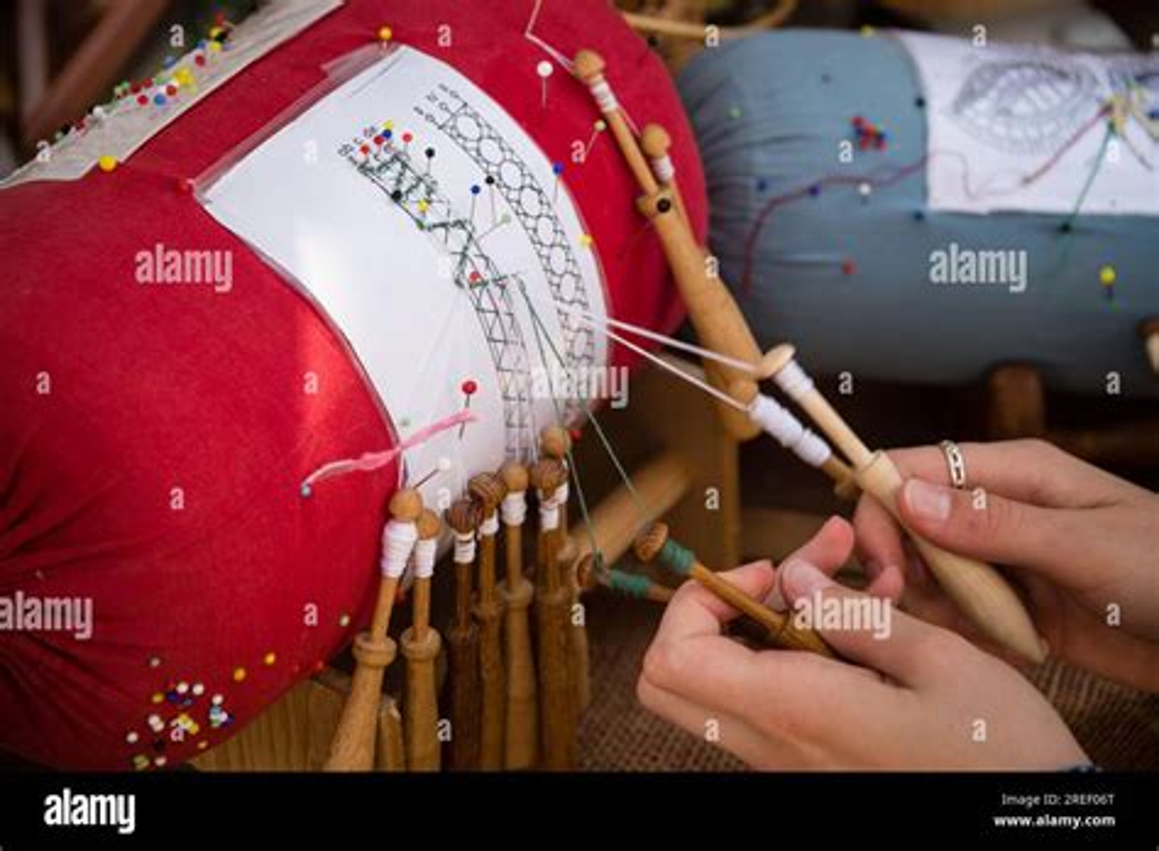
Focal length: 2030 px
Q: Of the wooden bobbin at pixel (678, 250) and the pink thread at pixel (385, 456), which is a longer way from the camera?
A: wooden bobbin
